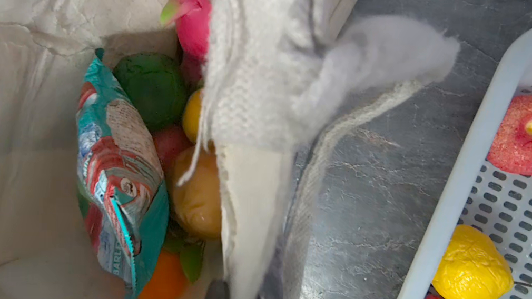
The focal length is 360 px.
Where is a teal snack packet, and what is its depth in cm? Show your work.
Location: (120, 178)
Opposite edges: (90, 63), (145, 286)
Apparent size = sqrt((145 - 90)^2 + (286 - 63)^2) = 230 px
Real size: about 14.3 cm
Depth = focal length * real size / apparent size = 360 * 14.3 / 230 = 22.4 cm
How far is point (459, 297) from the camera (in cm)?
26.5
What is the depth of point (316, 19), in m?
0.068
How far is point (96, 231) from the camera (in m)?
0.221
